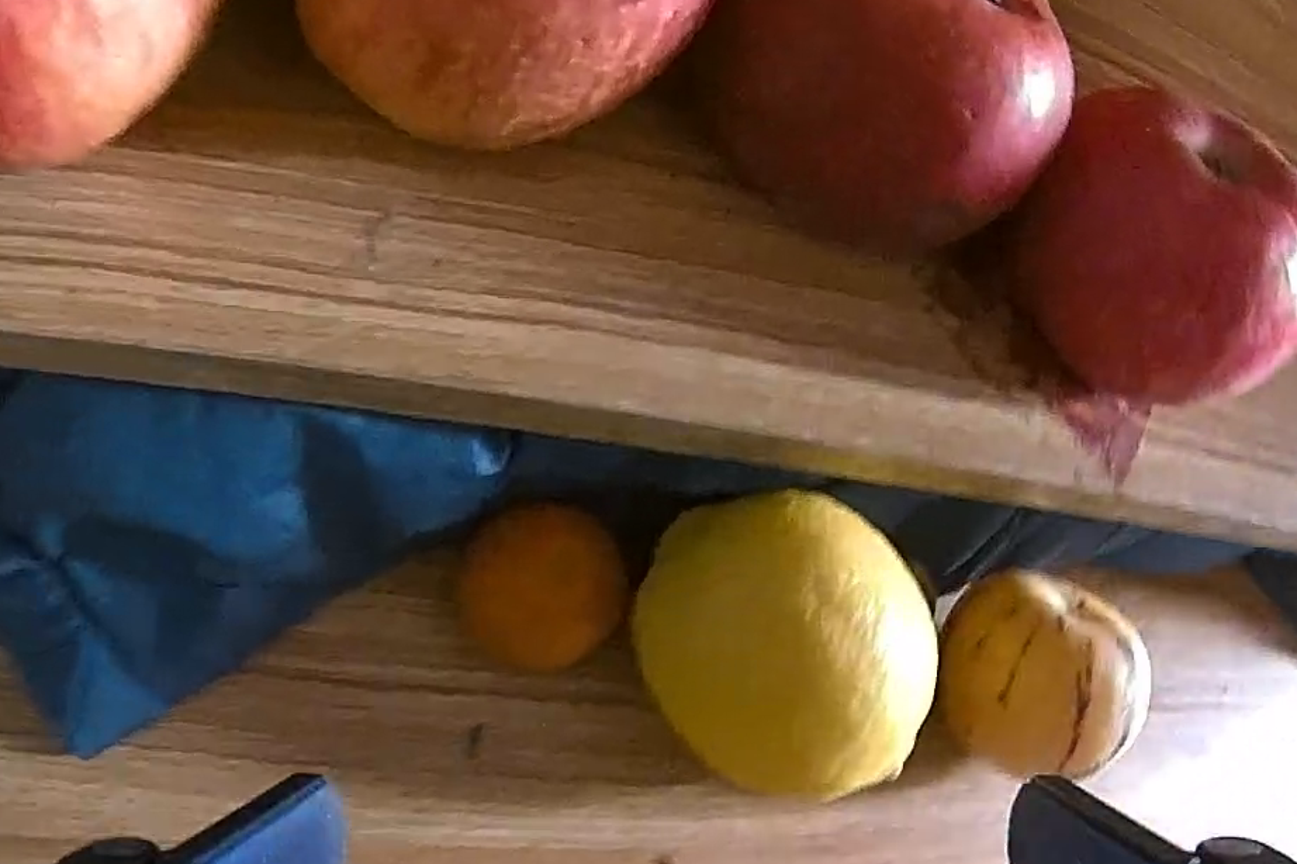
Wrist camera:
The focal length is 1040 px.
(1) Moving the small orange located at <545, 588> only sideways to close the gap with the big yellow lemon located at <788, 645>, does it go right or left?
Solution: right
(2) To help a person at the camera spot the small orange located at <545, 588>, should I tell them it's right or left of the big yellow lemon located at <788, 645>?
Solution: left
